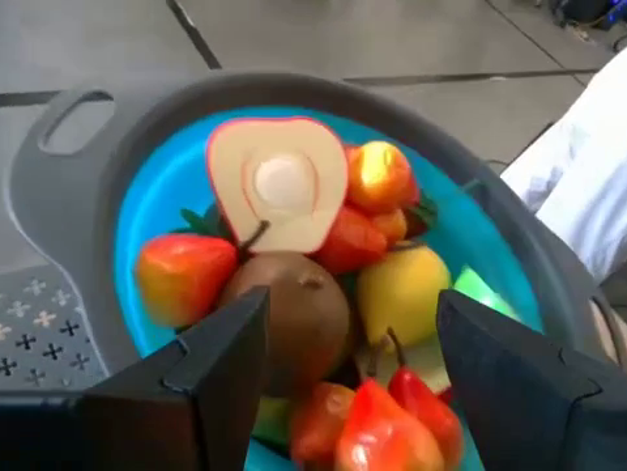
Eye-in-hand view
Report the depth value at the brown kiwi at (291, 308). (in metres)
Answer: Somewhere near 0.137 metres.
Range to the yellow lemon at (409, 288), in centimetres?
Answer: The depth is 17.8 centimetres.
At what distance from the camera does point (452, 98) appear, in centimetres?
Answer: That's 286.6 centimetres.
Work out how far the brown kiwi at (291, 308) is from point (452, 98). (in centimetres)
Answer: Looks like 304.2 centimetres.
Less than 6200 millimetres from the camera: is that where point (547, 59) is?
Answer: Yes.
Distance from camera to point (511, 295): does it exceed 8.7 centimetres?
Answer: Yes.
